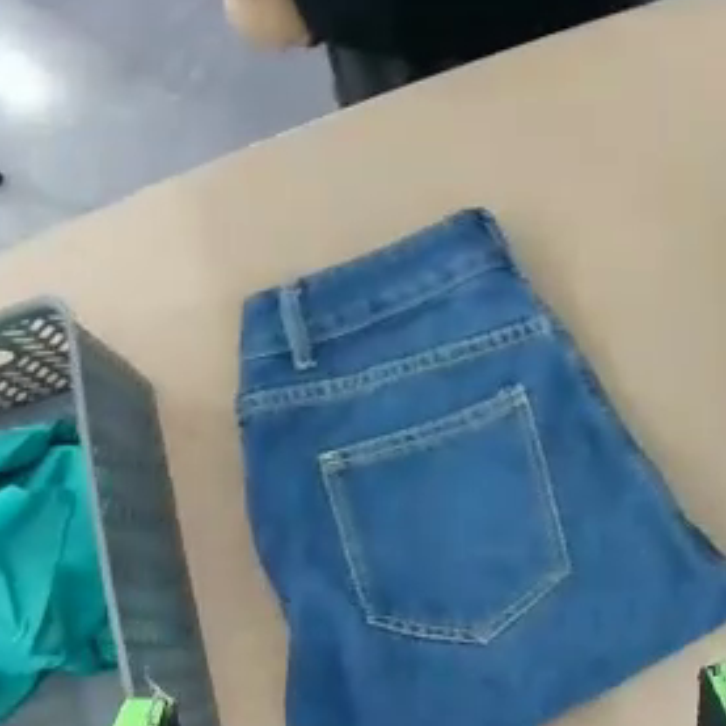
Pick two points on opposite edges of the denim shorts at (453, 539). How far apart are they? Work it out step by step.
Real span ≈ 29.5 cm
Edge pixels: (321, 274), (544, 720)
Span in the image = √((544 - 321)² + (720 - 274)²) = 499 px
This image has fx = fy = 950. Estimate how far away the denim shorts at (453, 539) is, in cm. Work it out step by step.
Depth = focal length × real span / span in the image = 950 × 29.5 / 499 = 56.2 cm
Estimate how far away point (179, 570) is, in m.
0.583
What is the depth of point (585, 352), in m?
0.578
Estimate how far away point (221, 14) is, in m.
1.727
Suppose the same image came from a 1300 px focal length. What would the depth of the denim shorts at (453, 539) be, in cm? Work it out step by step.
Depth = focal length × real span / span in the image = 1300 × 29.5 / 499 = 76.9 cm
